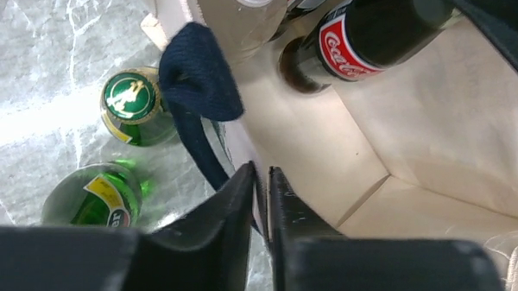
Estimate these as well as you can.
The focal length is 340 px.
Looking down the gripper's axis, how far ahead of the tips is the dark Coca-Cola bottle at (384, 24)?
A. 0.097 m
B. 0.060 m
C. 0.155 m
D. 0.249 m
A

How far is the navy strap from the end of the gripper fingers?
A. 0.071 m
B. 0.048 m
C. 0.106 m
B

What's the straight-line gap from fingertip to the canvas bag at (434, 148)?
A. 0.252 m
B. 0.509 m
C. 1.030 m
A

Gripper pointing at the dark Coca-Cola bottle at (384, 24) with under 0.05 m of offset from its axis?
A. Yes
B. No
B

